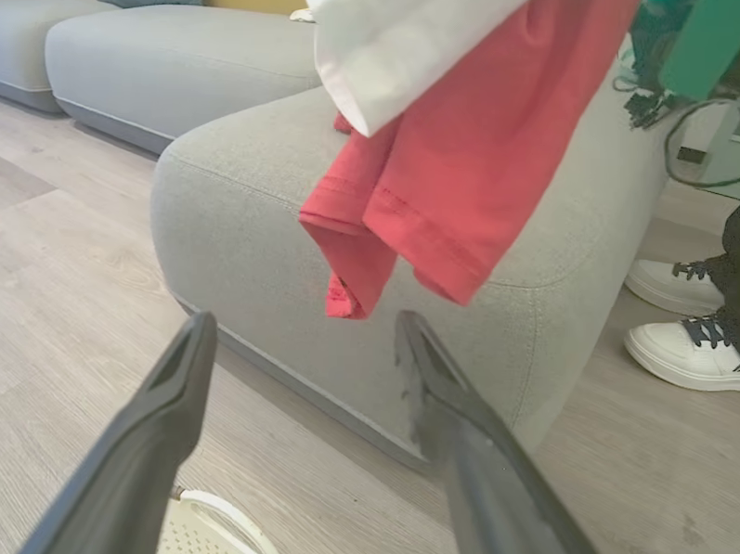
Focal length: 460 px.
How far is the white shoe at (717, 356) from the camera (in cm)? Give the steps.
Real span ≈ 10.6 cm
Edge pixels: (714, 391), (720, 325)
Apparent span = √((720 - 714)² + (391 - 325)²) = 66 px
Depth = focal length × real span / apparent span = 460 × 10.6 / 66 = 73.9 cm
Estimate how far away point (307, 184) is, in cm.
47.7
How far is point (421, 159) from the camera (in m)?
0.18
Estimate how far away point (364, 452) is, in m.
0.61
